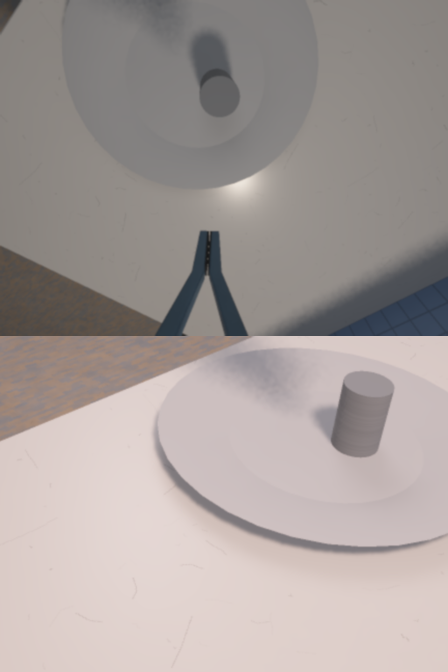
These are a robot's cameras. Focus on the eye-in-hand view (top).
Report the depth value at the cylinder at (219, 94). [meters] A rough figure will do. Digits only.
0.22
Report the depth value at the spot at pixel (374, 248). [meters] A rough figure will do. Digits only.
0.43
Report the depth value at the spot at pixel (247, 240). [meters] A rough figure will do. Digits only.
0.40
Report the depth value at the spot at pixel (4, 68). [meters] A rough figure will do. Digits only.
0.25
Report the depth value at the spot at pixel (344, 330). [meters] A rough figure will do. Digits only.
0.55
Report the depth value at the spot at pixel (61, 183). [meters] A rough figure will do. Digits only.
0.32
